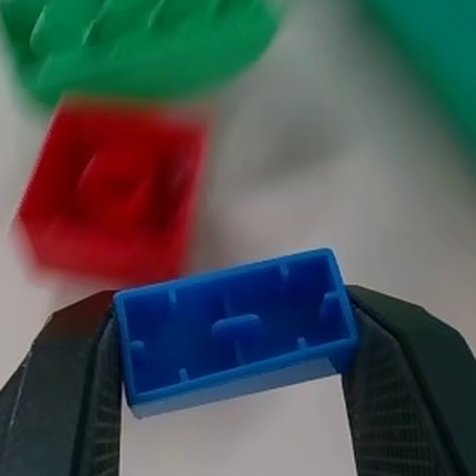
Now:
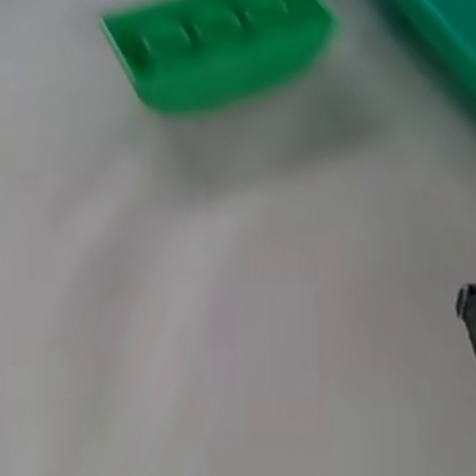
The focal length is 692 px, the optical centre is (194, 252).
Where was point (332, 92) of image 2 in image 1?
[281, 98]
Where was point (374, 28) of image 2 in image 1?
[340, 18]
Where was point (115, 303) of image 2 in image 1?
out of view
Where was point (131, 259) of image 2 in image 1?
out of view
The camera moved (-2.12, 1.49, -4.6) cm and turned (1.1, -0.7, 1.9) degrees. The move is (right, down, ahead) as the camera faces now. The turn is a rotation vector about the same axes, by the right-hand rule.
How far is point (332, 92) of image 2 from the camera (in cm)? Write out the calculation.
In image 1: (281, 98)
Lens distortion: small
With the camera's turn undone = (281, 98) rotated by (-1.1, 0.7, -1.9) degrees = (284, 109)
Shift in x = 284 - 332 = -48 px
Pixels from centre = 284 - 194 = 90 px
Depth = (focal length × move right - pixels from centre × move ahead) / shift = (692 × (-2.12) - 90 × (-4.6)) / (-48) = (-1467.04 - (-414)) / (-48) = -1053.04 / (-48) = 21.9 cm
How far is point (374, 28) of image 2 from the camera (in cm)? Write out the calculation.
In image 1: (340, 18)
Lens distortion: small
With the camera's turn undone = (340, 18) rotated by (-1.1, 0.7, -1.9) degrees = (340, 27)
Shift in x = 340 - 374 = -34 px
Pixels from centre = 340 - 194 = 146 px
Depth = (focal length × move right - pixels from centre × move ahead) / shift = (692 × (-2.12) - 146 × (-4.6)) / (-34) = (-1467.04 - (-671.6)) / (-34) = -795.44 / (-34) = 23.4 cm
